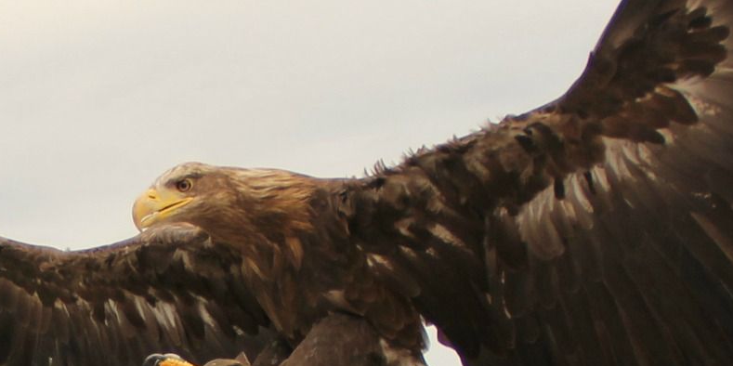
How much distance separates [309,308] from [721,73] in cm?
123

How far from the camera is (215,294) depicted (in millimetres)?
4739

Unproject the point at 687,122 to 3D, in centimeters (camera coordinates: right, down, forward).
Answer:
(74, -14, 366)

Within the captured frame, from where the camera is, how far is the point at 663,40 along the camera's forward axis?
11.7 ft

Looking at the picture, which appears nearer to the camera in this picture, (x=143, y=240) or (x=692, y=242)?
(x=692, y=242)

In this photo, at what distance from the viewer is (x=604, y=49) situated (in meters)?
3.57

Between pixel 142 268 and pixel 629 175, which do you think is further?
pixel 142 268

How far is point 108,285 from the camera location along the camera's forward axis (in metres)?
4.93

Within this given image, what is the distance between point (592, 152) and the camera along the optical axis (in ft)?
12.3

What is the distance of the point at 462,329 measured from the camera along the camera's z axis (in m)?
4.14

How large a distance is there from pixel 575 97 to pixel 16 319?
88.7 inches

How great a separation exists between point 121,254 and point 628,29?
1942 mm

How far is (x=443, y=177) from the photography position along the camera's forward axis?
3865 mm

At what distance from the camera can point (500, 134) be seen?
3773 mm

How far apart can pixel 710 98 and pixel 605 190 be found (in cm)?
35

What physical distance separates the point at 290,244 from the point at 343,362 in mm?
331

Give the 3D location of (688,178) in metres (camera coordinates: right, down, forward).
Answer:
(0.75, -0.01, 3.71)

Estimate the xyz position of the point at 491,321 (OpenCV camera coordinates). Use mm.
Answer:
(320, 354, 4074)

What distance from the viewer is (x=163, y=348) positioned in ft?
16.1

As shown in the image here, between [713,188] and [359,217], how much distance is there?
34.8 inches

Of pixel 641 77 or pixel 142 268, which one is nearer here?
pixel 641 77
